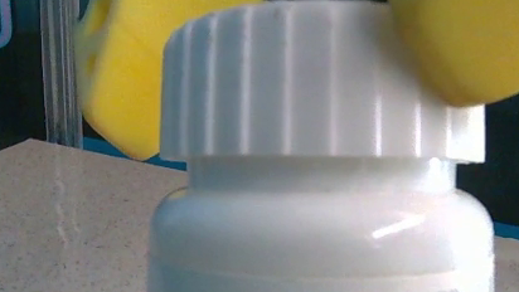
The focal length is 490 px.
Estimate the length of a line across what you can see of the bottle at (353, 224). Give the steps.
Actual span ~ 3.9 cm
Opposite edges: (151, 224), (491, 224)
Span in pixels = 491 - 151 = 340 px
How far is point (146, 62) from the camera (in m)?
0.099
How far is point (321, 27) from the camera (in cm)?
4.8
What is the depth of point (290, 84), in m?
0.048
